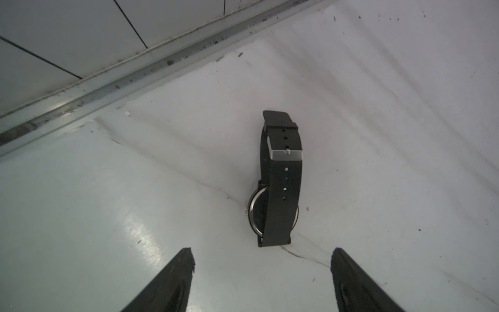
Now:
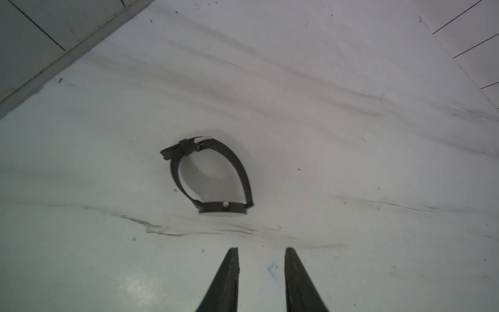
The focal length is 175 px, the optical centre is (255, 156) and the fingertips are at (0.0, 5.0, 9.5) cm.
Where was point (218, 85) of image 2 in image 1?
[374, 112]
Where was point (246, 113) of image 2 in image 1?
[390, 152]
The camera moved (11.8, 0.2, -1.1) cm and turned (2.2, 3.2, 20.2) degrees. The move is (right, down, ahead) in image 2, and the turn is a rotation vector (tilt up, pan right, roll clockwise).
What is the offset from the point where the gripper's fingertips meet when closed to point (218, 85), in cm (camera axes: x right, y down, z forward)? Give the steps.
In image 1: (374, 112)
Lens distortion: small
Corrected for the turn = (374, 112) rotated by (-2.2, -3.2, -20.2) degrees = (339, 85)
Disparity in x = 339 - 218 = 121 px
Pixels from centre = 339 - 255 = 84 px
Depth = (focal length × move right - pixels from centre × move ahead) / disparity = (175 × 11.8 - 84 × (-1.1)) / 121 = (2065 - (-92.4)) / 121 = 2157.4 / 121 = 17.8 cm
Right of the camera ≈ -3.8 cm
Down from the camera ≈ -6.8 cm
Offset = (right, down, depth) - fingertips = (-3.8, -6.8, 17.8) - (0.0, 5.0, 9.5) = (-3.8, -11.8, 8.3) cm
Between the fingers? no
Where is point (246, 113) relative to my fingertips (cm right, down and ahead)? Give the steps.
In image 1: (390, 152)
Lens distortion: small
Corrected for the turn = (390, 152) rotated by (-2.2, -3.2, -20.2) degrees = (367, 116)
Disparity in x = 367 - 246 = 121 px
Pixels from centre = 367 - 255 = 112 px
Depth = (focal length × move right - pixels from centre × move ahead) / disparity = (175 × 11.8 - 112 × (-1.1)) / 121 = (2065 - (-123.2)) / 121 = 2188.2 / 121 = 18.1 cm
Right of the camera ≈ -1.0 cm
Down from the camera ≈ -4.1 cm
Offset = (right, down, depth) - fingertips = (-1.0, -4.1, 18.1) - (0.0, 5.0, 9.5) = (-1.0, -9.1, 8.6) cm
Between the fingers? no
